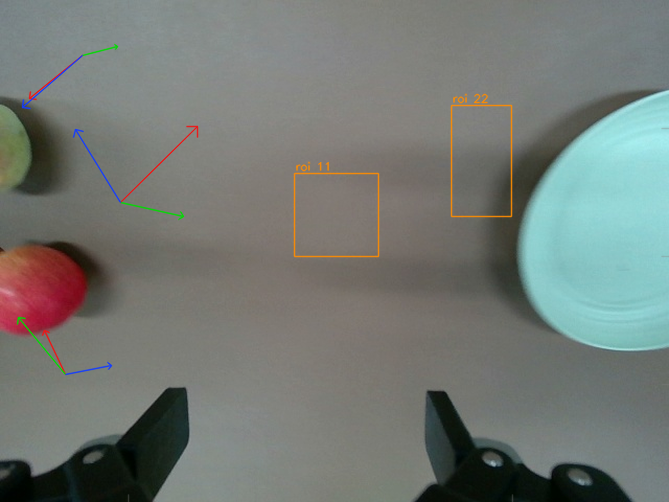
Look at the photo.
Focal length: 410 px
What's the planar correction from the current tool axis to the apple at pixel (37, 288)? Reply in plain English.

The gripper is lined up with the apple at pixel (37, 288) once it moves 23.2 cm left and 1.2 cm up.

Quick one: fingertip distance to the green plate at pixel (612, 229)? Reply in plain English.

Measured from the fingertips, the green plate at pixel (612, 229) is 31.5 cm away.

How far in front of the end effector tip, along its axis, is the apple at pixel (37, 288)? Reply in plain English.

Counting only the direction the gripper points, the apple at pixel (37, 288) is ahead of the jaw tips by 16.7 cm.

